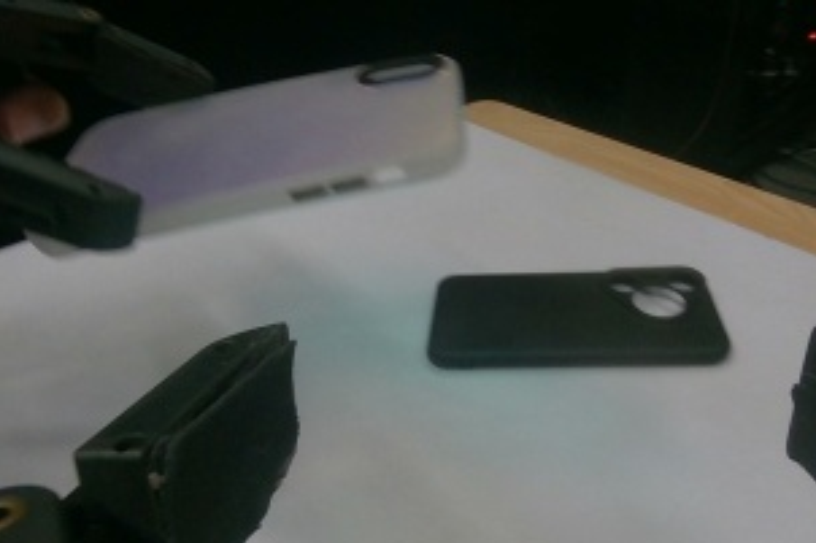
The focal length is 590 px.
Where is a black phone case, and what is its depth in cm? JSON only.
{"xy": [579, 317], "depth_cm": 33.2}
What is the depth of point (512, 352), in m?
0.315
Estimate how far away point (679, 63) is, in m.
1.419
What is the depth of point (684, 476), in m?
0.260
